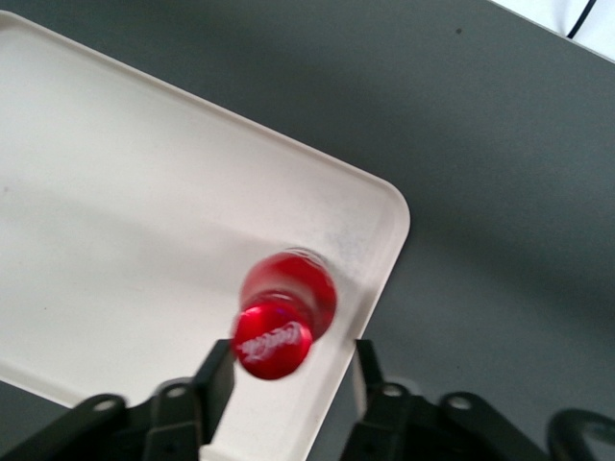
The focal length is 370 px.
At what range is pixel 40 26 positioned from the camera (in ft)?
0.961

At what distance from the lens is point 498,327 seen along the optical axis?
0.311m

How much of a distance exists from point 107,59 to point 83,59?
0.063ft

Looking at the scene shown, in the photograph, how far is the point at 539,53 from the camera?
305 mm

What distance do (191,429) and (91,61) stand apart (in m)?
0.314

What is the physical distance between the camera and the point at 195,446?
0.284 ft

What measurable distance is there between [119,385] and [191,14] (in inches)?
12.17

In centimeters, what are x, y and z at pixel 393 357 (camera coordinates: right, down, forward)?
(6.8, 10.6, 30.9)

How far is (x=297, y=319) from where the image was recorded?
149 millimetres

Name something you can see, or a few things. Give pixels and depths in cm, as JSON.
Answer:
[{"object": "coke bottle", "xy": [285, 310], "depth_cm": 14.9}]

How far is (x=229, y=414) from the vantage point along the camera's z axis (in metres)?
0.305

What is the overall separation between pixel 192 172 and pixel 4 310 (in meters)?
0.190

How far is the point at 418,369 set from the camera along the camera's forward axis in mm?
310

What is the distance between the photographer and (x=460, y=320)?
0.310m

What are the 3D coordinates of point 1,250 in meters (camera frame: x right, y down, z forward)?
(-0.252, 0.016, 0.297)
